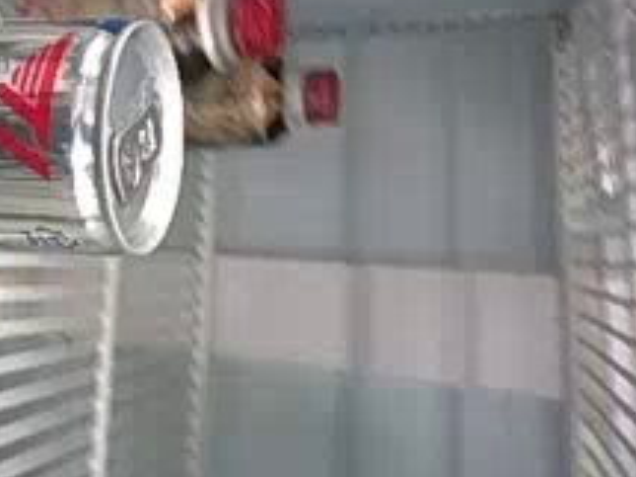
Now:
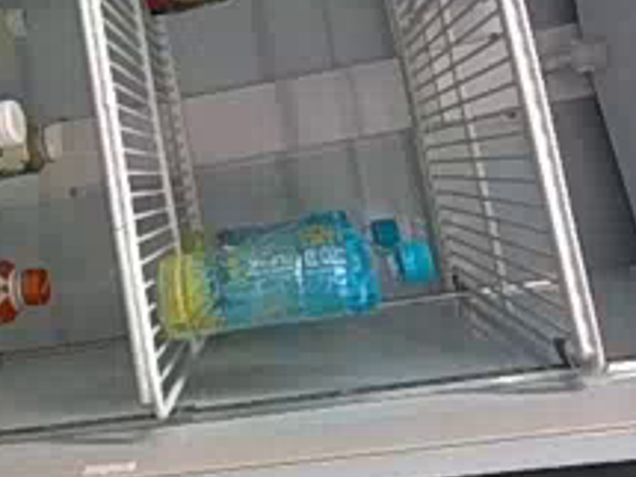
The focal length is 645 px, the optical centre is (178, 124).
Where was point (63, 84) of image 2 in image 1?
hidden
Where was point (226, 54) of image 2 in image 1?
[292, 206]
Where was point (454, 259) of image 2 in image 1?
out of view
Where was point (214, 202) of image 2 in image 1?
[233, 414]
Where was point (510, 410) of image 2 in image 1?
out of view
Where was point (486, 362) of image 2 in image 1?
out of view
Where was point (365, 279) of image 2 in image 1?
out of view
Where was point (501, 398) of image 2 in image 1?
out of view
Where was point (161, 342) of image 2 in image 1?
out of view
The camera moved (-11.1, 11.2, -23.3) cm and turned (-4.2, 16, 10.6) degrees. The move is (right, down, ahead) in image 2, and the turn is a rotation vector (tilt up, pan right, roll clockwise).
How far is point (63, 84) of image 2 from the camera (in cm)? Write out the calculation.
Match in image 1: hidden, so can't triangulate
Estimated depth ≈ 81.9 cm
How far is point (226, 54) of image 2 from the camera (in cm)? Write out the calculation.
Match in image 1: (292, 206)
Lens distortion: small
Corrected for the turn = (292, 206) rotated by (4.2, -16, -10.6) degrees = (120, 152)
Parallax in x = 120 - 226 = -106 px
Pixels from centre = 120 - 178 = -58 px
Depth = (focal length * move right - pixels from centre * move ahead) / parallax = (645 * (-11.1) - (-58) * (-23.3)) / (-106) = (-7159.5 - 1351.4) / (-106) = -8510.9 / (-106) = 80.3 cm
